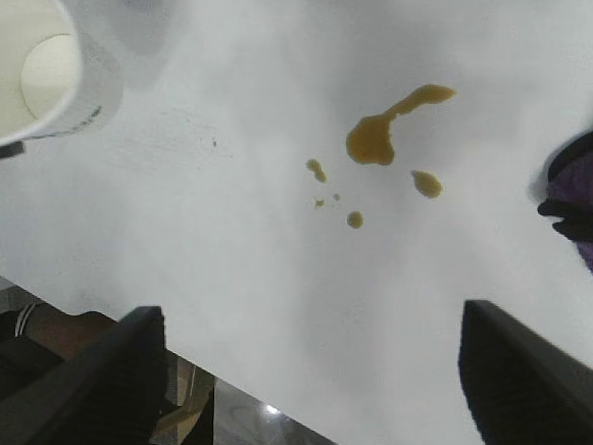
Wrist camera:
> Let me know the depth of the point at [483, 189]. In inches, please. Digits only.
11.5
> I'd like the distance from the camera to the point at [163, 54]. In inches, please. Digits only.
15.7
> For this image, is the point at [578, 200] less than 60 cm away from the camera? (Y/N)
Y
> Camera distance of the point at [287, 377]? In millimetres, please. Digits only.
402
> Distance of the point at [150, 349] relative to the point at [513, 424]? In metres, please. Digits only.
0.072
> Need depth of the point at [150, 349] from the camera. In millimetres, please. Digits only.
111
